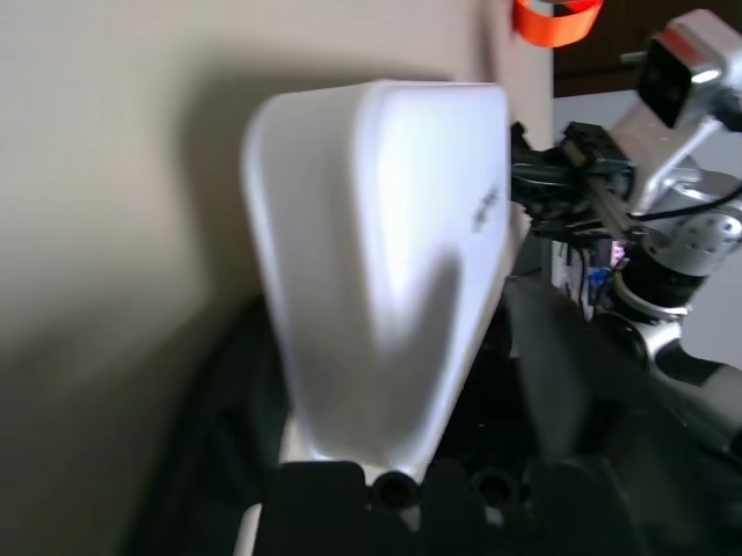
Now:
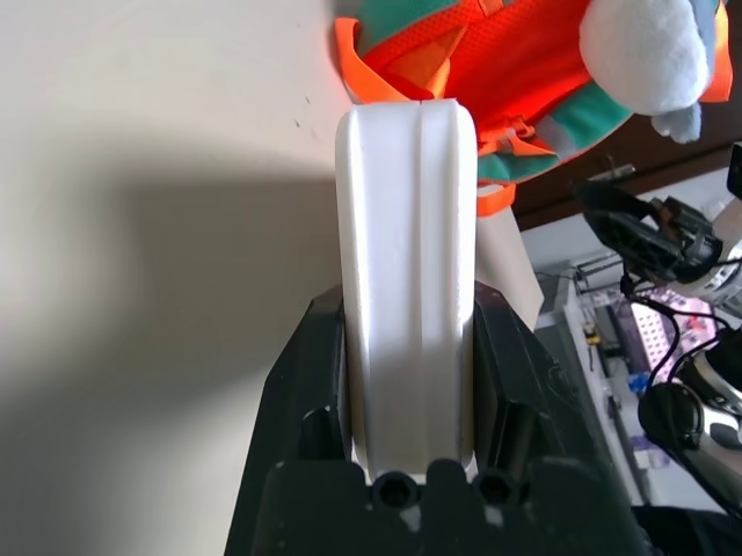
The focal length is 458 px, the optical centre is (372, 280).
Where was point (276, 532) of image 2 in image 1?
on the gripper
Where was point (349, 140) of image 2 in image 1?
moved
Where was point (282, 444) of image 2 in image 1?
on the gripper
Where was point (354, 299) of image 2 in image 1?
moved
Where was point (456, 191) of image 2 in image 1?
moved
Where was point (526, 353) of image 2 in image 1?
on the gripper
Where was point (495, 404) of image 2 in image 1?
on the gripper
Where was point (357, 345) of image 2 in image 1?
moved
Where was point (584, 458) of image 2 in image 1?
on the gripper
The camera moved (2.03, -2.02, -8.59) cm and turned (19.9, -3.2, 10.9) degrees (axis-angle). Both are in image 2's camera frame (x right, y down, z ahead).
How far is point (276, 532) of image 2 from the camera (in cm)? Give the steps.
Same point in image 1: it moves with the camera, so can't triangulate
Depth ≈ 5.7 cm
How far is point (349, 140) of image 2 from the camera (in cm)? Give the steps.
Same point in image 1: it moved, so can't triangulate
Depth ≈ 9.1 cm
